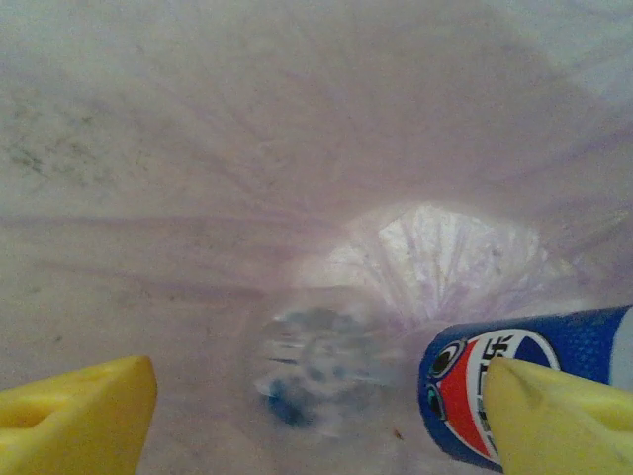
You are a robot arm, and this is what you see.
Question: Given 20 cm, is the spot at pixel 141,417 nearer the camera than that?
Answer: Yes

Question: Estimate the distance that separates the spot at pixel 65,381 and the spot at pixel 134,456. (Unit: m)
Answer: About 0.023 m apart.

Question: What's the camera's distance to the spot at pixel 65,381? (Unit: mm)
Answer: Estimated at 77 mm.

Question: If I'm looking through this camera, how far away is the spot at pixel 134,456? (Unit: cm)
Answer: I'd estimate 8.3 cm.

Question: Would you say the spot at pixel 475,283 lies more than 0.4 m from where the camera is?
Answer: No

